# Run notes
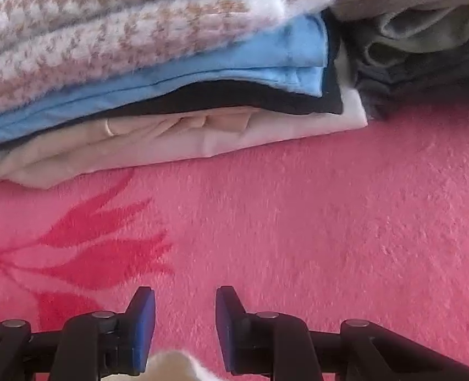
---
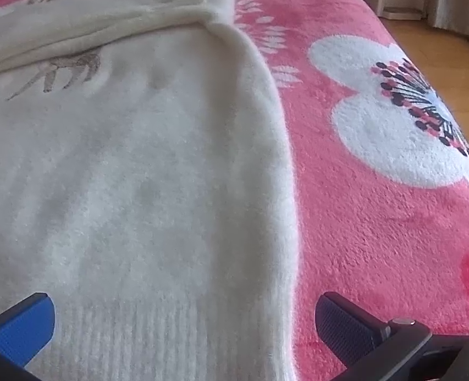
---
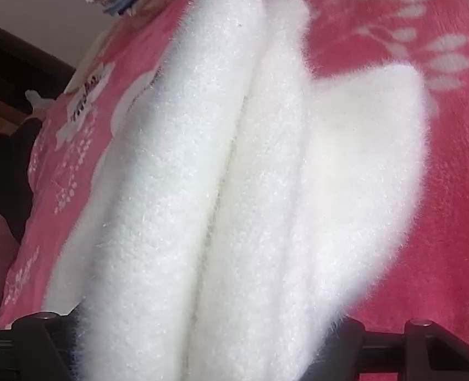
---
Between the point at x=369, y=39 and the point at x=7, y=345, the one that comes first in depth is the point at x=7, y=345.
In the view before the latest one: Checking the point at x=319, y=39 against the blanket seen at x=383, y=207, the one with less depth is the blanket seen at x=383, y=207.
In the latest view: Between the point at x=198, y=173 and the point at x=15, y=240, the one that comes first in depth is the point at x=198, y=173.
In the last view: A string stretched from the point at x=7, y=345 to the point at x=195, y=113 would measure 7 cm.
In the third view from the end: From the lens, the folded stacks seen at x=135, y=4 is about 17 cm away.
